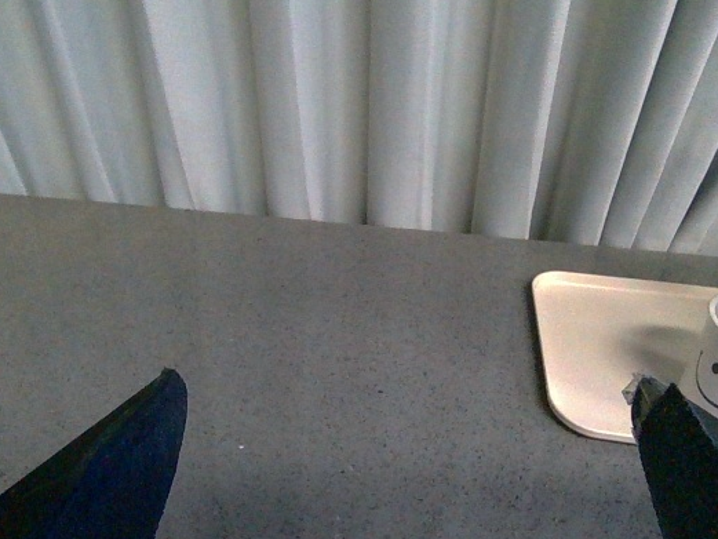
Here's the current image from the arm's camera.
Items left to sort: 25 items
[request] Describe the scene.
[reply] A dark, speckled surface stretches out in front of a pleated curtain. On the right is a shallow tray with a partly visible white object at the edge of the view. Two dark gripper fingers reach in from the lower corners, and most of the surface is empty.
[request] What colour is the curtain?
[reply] Light grey
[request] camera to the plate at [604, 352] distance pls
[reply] about 0.493 meters
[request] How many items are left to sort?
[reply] There are 25 items left to sort.
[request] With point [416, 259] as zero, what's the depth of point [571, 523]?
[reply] about -0.289 meters
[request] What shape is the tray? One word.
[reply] Rectangular
